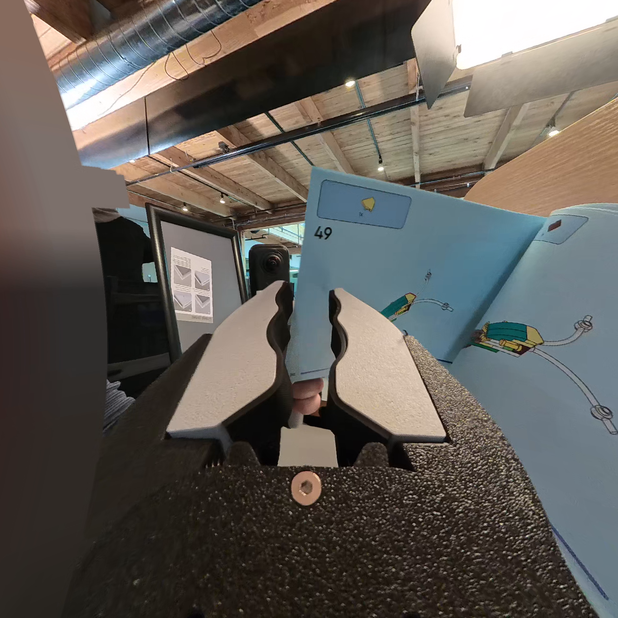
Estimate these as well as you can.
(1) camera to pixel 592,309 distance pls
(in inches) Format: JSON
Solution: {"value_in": 4.9}
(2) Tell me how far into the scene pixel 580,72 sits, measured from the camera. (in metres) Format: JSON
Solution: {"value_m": 0.405}
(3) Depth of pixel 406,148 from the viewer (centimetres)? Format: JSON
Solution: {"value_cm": 450.4}
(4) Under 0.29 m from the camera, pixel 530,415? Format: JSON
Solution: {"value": true}
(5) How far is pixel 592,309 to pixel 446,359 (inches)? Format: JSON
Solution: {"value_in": 3.4}
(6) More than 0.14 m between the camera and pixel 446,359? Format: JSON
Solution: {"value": true}
